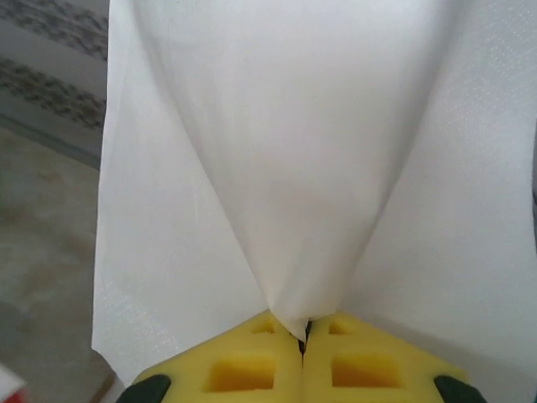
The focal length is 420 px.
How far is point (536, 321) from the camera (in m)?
0.102
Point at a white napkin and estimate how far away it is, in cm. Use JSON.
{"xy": [411, 14], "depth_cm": 11.2}
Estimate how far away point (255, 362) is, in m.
0.071
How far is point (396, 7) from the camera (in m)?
0.112
